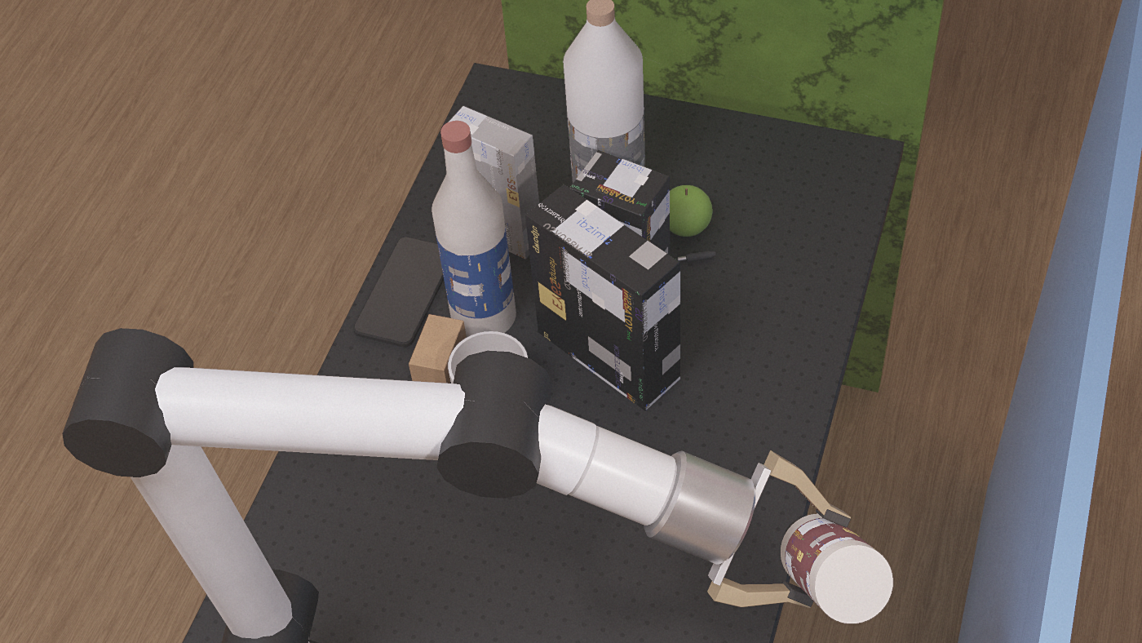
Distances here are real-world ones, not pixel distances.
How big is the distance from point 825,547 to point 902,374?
1517 millimetres

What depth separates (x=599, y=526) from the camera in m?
1.708

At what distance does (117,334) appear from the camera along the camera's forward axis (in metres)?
1.206

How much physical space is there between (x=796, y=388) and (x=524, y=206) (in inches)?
14.71

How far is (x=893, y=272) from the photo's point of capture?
2431mm

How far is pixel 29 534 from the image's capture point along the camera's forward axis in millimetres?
2588

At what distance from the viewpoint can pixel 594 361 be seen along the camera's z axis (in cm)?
181.1

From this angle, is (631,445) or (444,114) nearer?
(631,445)

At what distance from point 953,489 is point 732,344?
0.851 m

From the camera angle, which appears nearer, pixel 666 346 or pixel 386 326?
pixel 666 346

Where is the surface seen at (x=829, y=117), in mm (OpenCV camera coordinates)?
(354, -279, 2225)

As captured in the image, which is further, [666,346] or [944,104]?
[944,104]

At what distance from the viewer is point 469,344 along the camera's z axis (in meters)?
1.782

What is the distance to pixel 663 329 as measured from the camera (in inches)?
67.57

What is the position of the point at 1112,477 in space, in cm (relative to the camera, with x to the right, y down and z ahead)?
(84.7, 24.4, 254.7)

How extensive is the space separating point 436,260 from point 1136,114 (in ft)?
2.765

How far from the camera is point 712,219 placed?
196.3 centimetres

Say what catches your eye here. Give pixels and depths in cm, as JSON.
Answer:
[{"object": "phone", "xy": [402, 294], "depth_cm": 190.6}, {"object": "plug", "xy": [697, 256], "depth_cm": 191.8}]
